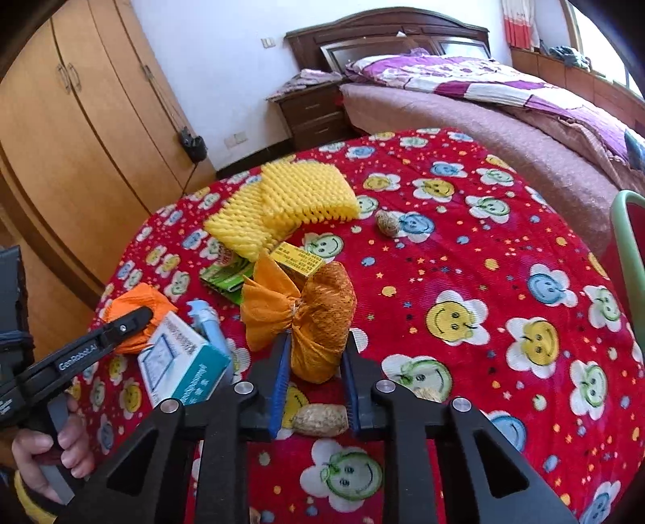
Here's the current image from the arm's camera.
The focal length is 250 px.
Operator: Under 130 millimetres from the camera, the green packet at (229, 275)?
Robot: No.
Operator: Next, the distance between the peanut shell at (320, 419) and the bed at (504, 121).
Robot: 891 millimetres.
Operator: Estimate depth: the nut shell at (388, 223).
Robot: 174 millimetres.
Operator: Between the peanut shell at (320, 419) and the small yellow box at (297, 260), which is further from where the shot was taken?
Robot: The small yellow box.
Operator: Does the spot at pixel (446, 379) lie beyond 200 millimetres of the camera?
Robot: No.
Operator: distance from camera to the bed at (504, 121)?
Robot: 496 millimetres.
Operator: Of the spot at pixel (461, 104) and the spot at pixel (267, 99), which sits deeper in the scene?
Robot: The spot at pixel (267, 99).
